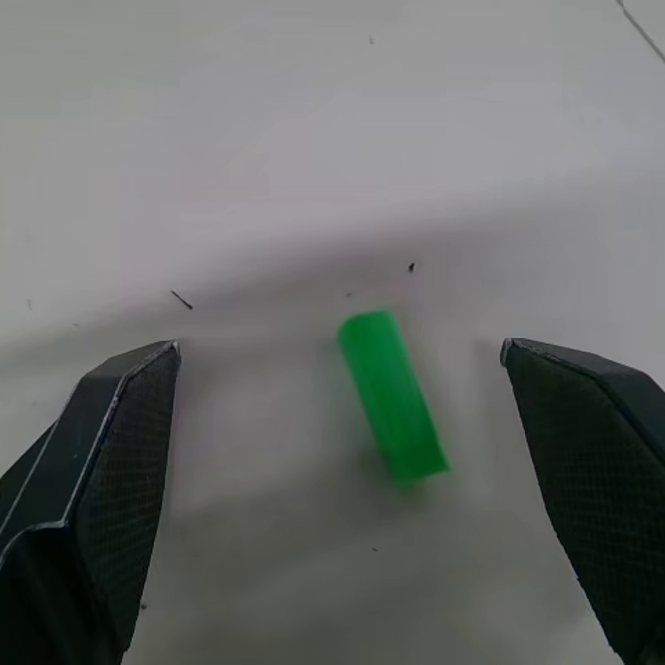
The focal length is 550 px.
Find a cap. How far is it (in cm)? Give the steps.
Position in the image: (392, 394)
Endpoints: (360, 313), (423, 478)
Size in pixels = √((423 − 360)² + (478 − 313)²) = 177 px
Real size ≈ 3.4 cm
Depth = focal length × real size / size in pixels = 550 × 3.4 / 177 = 10.6 cm
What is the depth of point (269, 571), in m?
0.093
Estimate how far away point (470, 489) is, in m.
0.101
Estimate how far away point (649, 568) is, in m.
0.062
